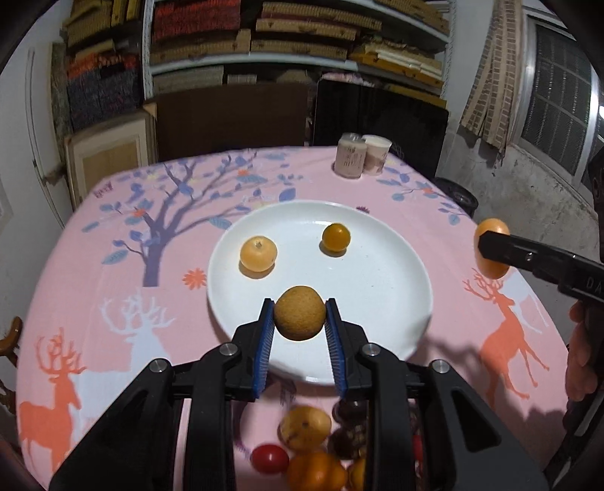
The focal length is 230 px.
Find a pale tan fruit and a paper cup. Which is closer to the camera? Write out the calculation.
Pale tan fruit: pixel (301, 307), depth: about 10.9 cm
Paper cup: pixel (378, 147), depth: about 46.9 cm
Compare the depths: 10.9 < 46.9
Closer: pale tan fruit
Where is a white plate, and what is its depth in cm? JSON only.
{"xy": [380, 289], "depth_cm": 27.4}
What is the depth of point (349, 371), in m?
0.072
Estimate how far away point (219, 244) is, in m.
0.261
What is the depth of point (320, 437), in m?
0.134
